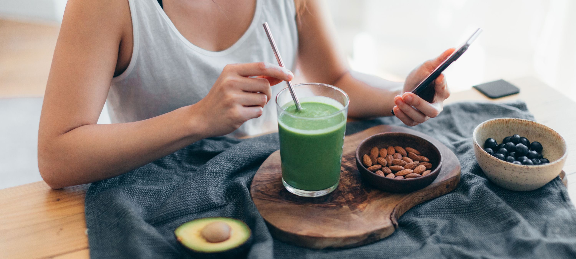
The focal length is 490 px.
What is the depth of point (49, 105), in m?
0.606
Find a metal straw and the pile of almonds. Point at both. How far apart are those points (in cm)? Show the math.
Metal straw: at (280, 64), depth ≈ 57.9 cm
Pile of almonds: at (397, 162), depth ≈ 61.5 cm
Gap across the image ≈ 18.6 cm
Depth gap = 61.5 - 57.9 = 3.6 cm
Total distance = √(gap across the image² + depth gap²) = √(18.6² + 3.6²) = 18.9 cm
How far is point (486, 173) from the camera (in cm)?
61.5
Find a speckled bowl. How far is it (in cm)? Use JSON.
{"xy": [518, 171], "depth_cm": 57.5}
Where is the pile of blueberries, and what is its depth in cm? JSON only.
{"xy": [516, 150], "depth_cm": 61.3}
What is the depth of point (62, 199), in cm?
61.2
